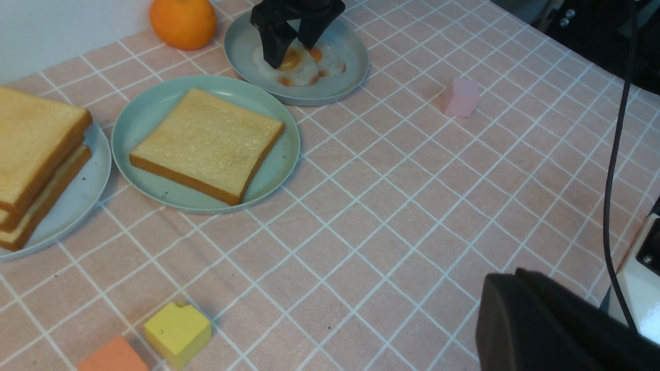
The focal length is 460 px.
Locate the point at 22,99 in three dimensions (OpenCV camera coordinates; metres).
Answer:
(-0.292, -0.086, 0.439)

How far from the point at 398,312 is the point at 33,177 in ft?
1.113

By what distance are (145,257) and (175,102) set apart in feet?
0.633

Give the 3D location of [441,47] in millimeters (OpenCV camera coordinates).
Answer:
(160, -214, 693)

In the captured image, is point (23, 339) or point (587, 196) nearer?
point (23, 339)

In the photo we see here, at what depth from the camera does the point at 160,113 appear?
0.517 metres

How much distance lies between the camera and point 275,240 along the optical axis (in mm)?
453

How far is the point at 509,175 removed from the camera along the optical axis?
22.10 inches

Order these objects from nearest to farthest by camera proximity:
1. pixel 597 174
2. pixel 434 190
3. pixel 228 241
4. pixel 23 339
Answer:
pixel 23 339 → pixel 228 241 → pixel 434 190 → pixel 597 174

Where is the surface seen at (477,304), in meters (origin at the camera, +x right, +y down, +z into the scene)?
(0.140, 0.109, 0.451)

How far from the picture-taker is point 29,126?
16.72 inches

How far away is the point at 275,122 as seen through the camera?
1.697ft

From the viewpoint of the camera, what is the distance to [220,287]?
1.362ft

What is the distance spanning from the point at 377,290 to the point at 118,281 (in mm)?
230

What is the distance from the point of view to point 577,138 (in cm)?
62.4

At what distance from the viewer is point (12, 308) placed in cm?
37.4

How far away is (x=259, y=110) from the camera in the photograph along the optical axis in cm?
54.1

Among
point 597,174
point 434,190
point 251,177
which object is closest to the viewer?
point 251,177

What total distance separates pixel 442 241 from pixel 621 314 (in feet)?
0.629

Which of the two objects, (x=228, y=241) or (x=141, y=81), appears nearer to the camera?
(x=228, y=241)

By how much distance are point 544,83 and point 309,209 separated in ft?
1.409

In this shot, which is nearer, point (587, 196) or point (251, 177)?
point (251, 177)

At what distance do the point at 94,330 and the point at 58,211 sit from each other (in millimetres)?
124
